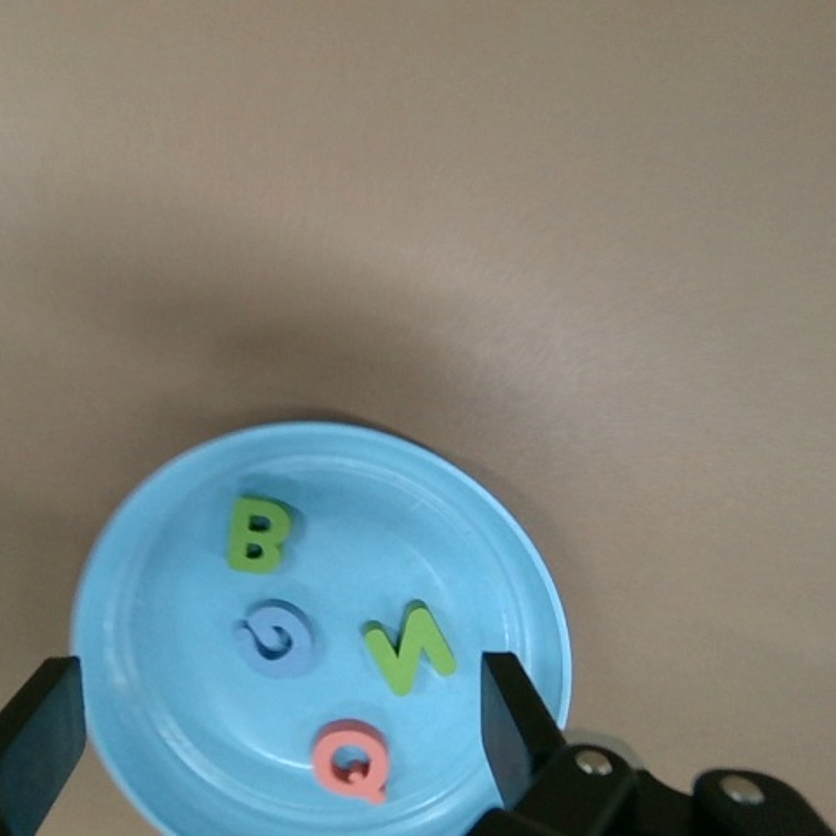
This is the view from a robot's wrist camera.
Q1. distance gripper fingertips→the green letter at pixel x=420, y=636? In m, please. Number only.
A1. 0.120

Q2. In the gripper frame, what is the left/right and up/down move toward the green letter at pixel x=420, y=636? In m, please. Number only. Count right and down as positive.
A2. (0.050, 0.039)

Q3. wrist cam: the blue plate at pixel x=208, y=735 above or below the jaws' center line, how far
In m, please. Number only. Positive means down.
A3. 0.089

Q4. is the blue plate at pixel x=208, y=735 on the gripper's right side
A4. no

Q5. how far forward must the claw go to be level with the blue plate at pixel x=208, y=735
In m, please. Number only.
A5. 0.115

